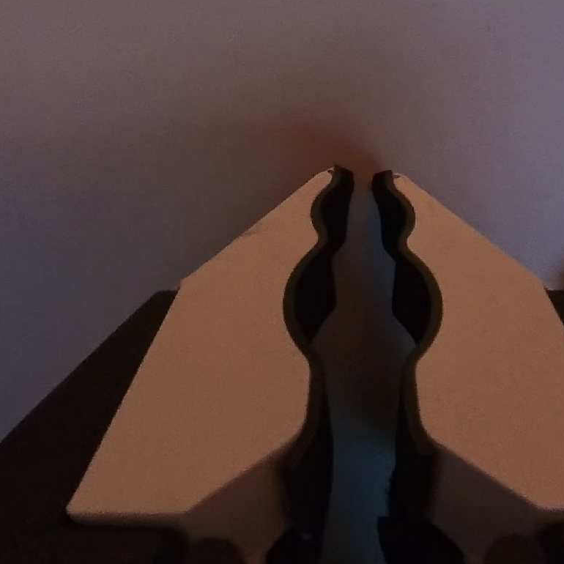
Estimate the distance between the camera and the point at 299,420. Around 0.077 meters
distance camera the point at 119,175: Around 0.156 meters
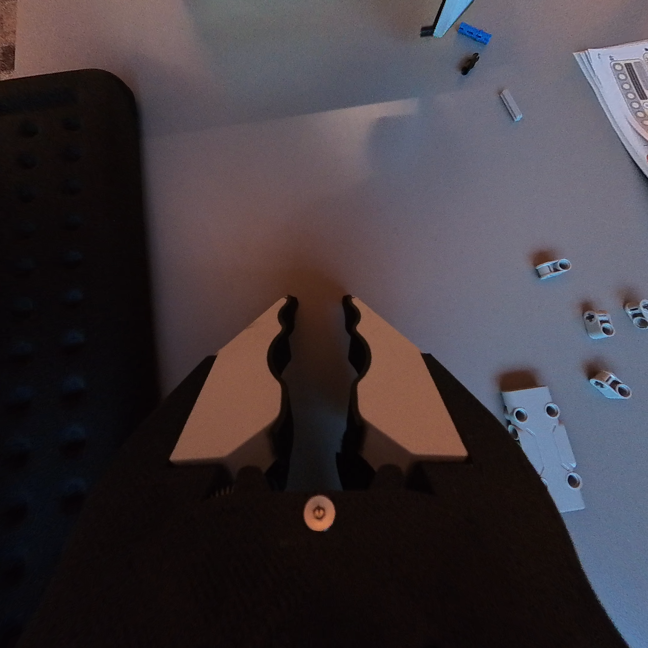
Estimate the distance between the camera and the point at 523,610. Around 0.040 meters
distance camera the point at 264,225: Around 0.166 meters
